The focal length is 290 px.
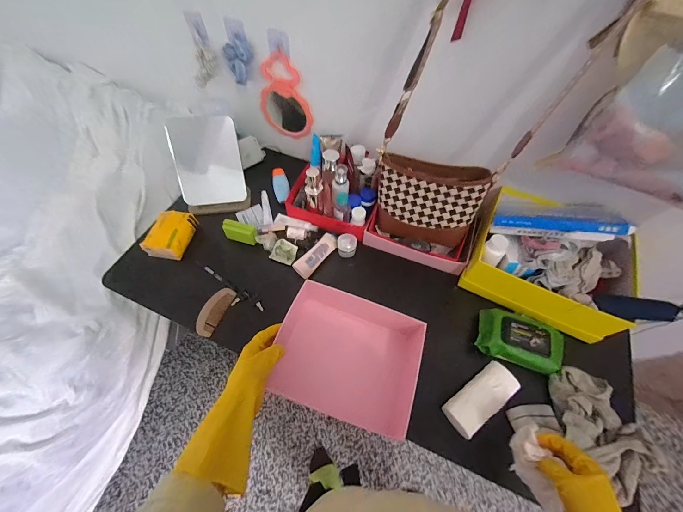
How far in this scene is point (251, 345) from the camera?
1.611 ft

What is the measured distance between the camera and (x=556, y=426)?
53.8cm

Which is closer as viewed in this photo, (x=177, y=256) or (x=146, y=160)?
(x=177, y=256)

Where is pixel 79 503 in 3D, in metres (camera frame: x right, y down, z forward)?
(-0.814, 0.768, 0.893)

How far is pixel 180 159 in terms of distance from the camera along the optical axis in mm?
752

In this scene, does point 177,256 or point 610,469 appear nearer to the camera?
point 610,469

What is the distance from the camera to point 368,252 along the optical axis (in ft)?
2.430

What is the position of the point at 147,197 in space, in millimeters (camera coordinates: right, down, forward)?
(-603, -184, 892)

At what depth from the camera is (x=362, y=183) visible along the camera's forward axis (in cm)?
75.8

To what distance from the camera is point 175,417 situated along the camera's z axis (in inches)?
47.42

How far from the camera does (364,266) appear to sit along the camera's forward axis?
0.736 m

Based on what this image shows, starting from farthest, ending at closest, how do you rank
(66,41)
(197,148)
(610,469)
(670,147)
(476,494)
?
(66,41) > (476,494) > (197,148) > (610,469) > (670,147)

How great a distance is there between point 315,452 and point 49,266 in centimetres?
108.9

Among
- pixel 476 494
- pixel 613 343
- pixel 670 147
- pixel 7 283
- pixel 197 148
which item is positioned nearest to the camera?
pixel 670 147

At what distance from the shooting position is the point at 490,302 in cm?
67.2

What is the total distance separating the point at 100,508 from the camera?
1044 millimetres

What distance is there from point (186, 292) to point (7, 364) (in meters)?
0.502

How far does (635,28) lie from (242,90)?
2.686 feet

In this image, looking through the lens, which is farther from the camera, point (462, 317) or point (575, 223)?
point (462, 317)

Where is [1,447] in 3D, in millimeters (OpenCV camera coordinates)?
(-836, 469, 706)

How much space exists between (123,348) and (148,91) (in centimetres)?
146.5

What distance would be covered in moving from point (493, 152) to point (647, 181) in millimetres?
265

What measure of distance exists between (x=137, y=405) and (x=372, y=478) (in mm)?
877
